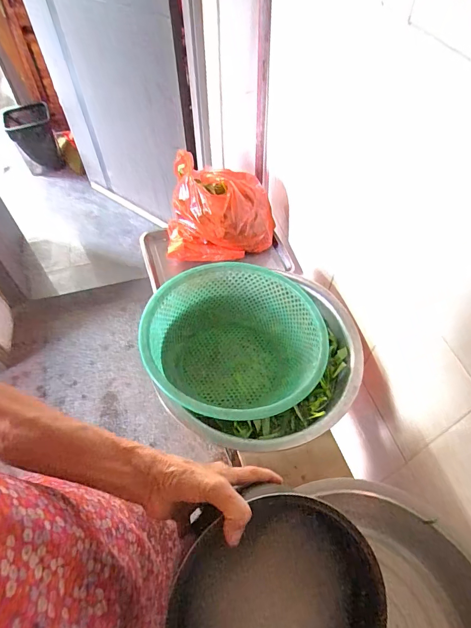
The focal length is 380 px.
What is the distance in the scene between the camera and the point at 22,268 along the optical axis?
168.2cm

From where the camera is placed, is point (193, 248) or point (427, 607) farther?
point (193, 248)

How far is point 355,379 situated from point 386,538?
0.277 metres

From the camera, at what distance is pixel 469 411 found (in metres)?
0.534

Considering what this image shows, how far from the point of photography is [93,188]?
2100 millimetres

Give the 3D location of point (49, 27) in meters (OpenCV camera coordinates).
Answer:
(-0.952, -1.465, 1.919)

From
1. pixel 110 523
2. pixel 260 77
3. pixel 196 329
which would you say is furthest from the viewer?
pixel 260 77

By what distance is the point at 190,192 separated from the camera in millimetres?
959

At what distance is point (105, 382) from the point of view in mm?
1419

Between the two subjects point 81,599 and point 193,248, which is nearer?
point 81,599

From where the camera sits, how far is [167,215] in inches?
81.96

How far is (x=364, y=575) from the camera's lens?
388 mm

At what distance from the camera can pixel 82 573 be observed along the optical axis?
1.039 ft

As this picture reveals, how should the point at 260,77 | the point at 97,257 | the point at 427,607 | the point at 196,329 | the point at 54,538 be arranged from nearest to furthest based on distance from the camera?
the point at 54,538 → the point at 427,607 → the point at 196,329 → the point at 260,77 → the point at 97,257

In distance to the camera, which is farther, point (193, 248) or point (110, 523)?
point (193, 248)

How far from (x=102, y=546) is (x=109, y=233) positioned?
166.3 centimetres

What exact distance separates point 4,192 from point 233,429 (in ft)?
7.576

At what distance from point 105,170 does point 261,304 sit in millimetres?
1630

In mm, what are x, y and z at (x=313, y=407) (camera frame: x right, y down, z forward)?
(157, 187, 755)

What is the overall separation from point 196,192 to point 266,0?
1.446ft

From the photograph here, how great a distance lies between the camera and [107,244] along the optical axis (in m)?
1.834

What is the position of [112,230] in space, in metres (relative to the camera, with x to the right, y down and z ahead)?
(-0.598, -0.406, 1.818)

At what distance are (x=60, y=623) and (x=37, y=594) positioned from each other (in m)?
0.032
